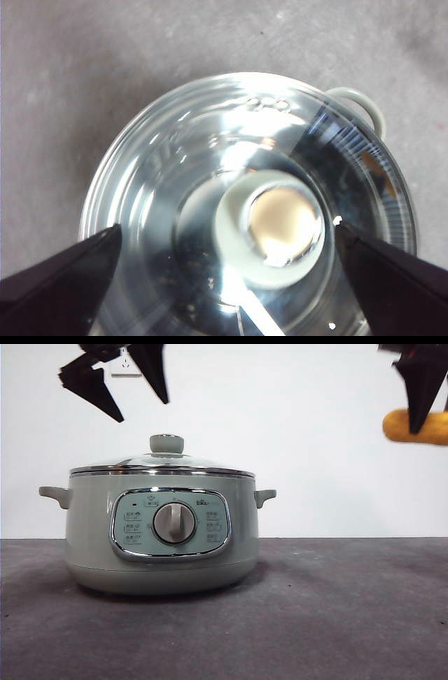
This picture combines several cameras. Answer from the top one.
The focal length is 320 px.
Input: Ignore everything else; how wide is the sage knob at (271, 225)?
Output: 0.071m
